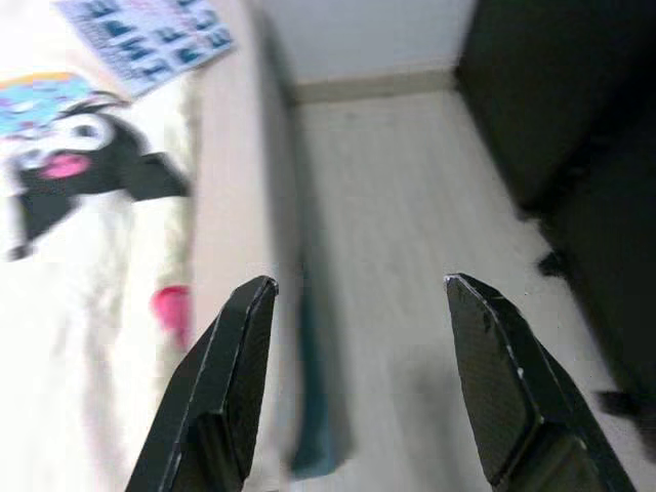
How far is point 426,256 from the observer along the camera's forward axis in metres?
0.866

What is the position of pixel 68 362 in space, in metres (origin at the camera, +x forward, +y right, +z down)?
(0.358, -0.224, 0.097)

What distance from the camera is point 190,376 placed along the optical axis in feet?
0.237

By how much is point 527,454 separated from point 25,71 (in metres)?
0.703

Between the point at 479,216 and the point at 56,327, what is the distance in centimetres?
78.9

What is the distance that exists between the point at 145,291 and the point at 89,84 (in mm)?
315

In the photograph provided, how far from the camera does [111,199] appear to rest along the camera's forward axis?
450mm

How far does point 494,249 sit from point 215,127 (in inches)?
23.78

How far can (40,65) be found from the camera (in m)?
0.558

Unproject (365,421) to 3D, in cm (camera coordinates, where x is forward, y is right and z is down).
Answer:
(72.3, 5.9, 29.8)

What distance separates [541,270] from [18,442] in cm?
84.4

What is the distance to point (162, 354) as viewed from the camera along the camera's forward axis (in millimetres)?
389

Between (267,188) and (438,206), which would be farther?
(438,206)

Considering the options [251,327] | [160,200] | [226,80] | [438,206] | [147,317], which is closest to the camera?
[251,327]

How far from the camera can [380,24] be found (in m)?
0.928

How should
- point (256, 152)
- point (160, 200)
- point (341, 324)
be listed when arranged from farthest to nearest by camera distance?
point (341, 324), point (256, 152), point (160, 200)

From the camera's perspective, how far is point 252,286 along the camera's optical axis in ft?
0.328

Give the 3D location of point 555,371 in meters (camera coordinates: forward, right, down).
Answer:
(0.073, 0.039, 0.021)

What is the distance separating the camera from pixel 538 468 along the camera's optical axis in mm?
70

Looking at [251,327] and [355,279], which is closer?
[251,327]

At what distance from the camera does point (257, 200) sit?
49.4 centimetres

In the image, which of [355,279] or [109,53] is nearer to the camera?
[109,53]

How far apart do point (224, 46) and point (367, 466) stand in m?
0.697
